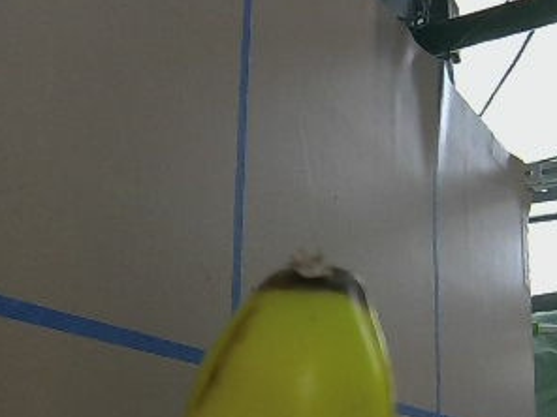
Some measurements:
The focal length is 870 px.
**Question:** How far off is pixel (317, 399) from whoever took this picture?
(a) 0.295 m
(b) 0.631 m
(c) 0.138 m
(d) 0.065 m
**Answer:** c

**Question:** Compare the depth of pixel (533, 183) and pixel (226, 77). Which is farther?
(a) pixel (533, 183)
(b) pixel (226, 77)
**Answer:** a

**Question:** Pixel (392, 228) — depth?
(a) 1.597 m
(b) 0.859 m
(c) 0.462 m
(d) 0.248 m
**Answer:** b

